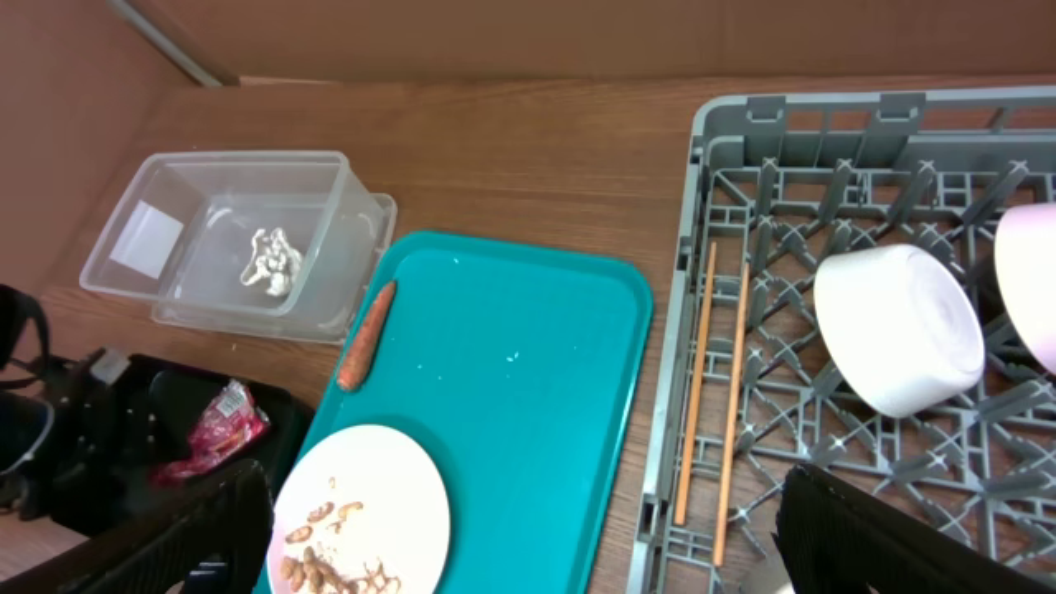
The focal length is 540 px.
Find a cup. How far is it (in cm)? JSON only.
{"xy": [896, 315], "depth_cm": 32.6}
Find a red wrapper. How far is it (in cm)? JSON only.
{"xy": [233, 421], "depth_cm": 55.5}
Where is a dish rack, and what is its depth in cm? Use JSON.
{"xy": [815, 162], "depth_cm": 47.8}
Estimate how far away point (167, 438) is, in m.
0.600
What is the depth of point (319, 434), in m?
0.541
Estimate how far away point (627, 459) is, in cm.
44.8
